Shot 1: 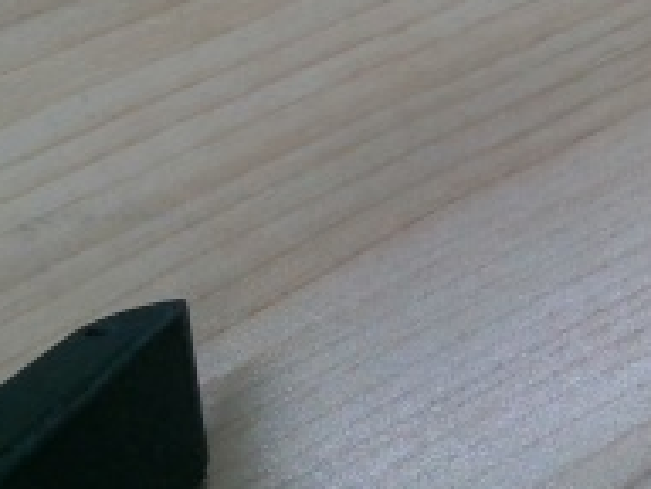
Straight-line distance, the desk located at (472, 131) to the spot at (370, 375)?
5.6 cm
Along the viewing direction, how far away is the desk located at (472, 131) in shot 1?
15.0 cm
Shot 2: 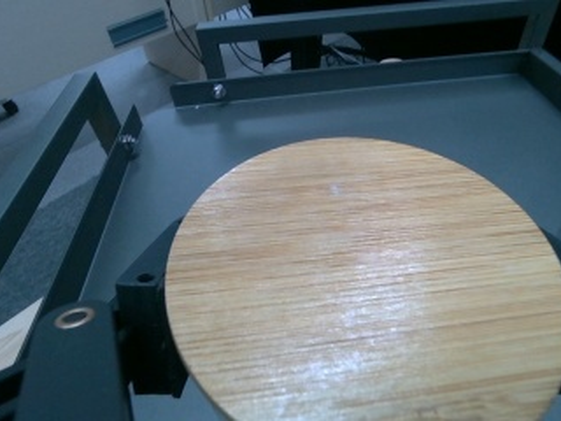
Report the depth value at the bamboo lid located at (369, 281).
6.6 cm
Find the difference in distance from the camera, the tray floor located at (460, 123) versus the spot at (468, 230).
17.5 cm
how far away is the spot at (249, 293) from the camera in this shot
6.5 cm
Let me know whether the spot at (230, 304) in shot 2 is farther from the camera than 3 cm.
Yes
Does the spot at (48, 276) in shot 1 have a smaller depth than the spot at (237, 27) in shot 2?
Yes
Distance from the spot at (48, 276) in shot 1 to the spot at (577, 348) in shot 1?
10.0 cm
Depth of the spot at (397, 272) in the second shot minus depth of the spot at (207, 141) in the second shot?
-19.7 cm
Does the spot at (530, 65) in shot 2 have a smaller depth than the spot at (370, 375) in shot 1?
No
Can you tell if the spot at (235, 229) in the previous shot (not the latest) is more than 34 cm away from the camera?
No
